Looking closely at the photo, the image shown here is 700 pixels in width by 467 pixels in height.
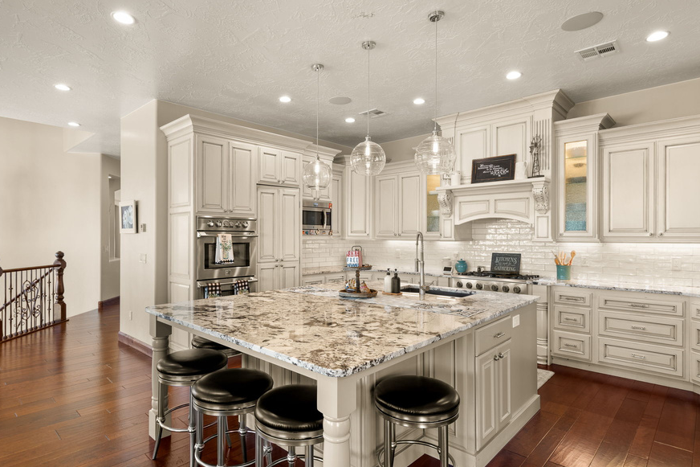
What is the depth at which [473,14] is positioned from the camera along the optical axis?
2.88 metres

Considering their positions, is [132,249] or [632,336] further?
[132,249]

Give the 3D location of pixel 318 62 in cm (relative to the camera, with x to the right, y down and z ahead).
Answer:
(-30, -158, 358)

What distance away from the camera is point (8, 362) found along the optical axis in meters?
4.24

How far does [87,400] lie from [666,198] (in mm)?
5869

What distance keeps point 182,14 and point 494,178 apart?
151 inches

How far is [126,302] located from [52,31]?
3.41 m

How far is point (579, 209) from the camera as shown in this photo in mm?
4555

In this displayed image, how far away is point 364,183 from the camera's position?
6.58 m

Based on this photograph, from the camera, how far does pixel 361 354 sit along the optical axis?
1637mm

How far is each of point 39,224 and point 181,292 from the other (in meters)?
4.95

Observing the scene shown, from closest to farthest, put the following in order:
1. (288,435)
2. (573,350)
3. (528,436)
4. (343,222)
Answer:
(288,435) → (528,436) → (573,350) → (343,222)

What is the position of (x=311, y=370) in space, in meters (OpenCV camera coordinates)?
(-0.15, 0.52, 1.50)

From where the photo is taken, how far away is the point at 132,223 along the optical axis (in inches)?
195

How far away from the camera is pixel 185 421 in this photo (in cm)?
295

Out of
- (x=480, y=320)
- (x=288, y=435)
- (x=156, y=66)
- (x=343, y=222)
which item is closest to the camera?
(x=288, y=435)

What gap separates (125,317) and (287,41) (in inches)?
165

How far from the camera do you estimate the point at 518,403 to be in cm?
295

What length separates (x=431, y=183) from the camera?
587 centimetres

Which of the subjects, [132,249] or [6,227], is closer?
[132,249]

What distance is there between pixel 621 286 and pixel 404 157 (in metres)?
3.58

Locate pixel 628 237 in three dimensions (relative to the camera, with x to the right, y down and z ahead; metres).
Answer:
(2.97, 0.04, 4.34)

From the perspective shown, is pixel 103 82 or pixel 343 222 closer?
pixel 103 82
